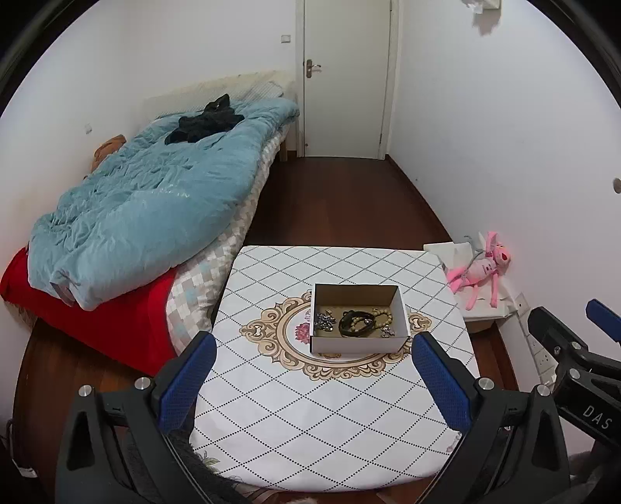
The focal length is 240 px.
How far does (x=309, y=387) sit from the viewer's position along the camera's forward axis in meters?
0.38

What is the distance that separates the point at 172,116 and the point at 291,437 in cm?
224.4

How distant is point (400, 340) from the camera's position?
0.38 m

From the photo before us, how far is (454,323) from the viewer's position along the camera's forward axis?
46.2 centimetres

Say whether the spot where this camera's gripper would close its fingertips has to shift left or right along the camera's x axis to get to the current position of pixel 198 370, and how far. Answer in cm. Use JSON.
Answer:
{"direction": "left", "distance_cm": 4.9}

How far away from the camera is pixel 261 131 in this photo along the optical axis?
113.2 centimetres

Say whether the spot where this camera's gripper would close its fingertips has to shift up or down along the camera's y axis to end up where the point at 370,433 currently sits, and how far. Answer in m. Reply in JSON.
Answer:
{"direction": "down", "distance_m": 0.249}

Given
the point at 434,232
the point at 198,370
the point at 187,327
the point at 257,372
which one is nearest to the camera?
the point at 198,370

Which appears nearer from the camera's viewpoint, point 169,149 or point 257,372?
point 257,372

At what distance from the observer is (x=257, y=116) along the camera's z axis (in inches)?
49.95

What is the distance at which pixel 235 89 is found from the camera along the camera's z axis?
1.60 meters

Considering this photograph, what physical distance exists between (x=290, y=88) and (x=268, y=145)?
96.6 cm

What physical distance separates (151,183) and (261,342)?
0.78 m

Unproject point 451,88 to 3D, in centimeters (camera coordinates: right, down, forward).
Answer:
(81.4, -102.2, 92.2)

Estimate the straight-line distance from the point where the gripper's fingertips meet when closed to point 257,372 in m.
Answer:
0.33

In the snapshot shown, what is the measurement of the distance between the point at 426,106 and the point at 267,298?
5.488 feet

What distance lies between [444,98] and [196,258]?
5.138 ft

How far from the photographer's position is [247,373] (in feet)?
1.29

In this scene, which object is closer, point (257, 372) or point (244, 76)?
point (257, 372)

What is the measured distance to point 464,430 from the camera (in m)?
0.05

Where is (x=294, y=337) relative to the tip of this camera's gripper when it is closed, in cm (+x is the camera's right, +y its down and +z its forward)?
(-3.5, 11.1, 31.8)

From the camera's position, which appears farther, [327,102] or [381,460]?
[327,102]

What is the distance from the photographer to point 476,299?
805 mm

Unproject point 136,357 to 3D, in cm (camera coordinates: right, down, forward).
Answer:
(-49.6, 26.7, 49.9)

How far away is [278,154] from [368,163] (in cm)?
89.5

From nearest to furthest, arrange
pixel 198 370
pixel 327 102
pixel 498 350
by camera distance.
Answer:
pixel 198 370 < pixel 498 350 < pixel 327 102

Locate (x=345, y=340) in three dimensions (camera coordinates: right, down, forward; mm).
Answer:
(56, 129, 382)
